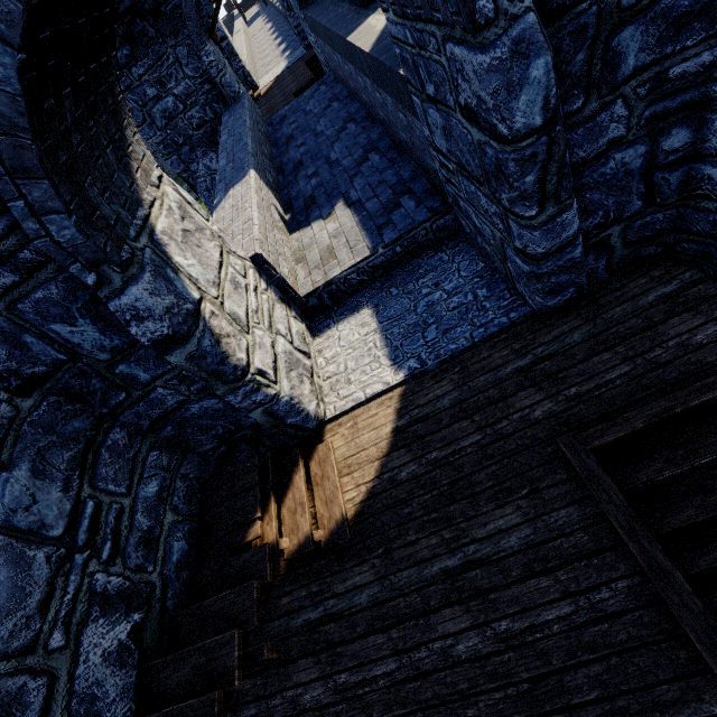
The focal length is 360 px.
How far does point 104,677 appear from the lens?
106 inches

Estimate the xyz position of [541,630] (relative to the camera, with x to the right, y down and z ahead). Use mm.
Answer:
(1382, 2050, 2705)

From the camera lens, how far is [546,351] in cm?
381

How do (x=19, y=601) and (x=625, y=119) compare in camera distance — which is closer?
(x=19, y=601)

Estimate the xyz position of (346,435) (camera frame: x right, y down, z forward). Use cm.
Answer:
(-15, 96, 448)

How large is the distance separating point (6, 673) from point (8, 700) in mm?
148

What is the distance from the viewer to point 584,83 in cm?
251

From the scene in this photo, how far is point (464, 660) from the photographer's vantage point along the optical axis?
2.83 meters

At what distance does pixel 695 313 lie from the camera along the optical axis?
330 centimetres

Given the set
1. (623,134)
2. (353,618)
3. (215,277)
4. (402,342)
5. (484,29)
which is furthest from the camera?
(402,342)

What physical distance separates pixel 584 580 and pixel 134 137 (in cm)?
571

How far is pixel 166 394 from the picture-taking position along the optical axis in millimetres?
3781

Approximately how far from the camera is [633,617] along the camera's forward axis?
8.25 ft

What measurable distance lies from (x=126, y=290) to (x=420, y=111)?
11.8 ft

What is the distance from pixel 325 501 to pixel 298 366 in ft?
5.53

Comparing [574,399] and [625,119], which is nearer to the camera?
[625,119]

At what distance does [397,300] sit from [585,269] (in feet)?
7.97

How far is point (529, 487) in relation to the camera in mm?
3232

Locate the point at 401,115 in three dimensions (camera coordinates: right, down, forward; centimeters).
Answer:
(63, -356, 526)

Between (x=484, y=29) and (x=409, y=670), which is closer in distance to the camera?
(x=484, y=29)

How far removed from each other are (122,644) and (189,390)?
7.15 feet

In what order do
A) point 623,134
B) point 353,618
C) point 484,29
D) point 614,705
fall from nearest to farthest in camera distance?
point 484,29, point 614,705, point 623,134, point 353,618

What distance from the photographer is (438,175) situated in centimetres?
502
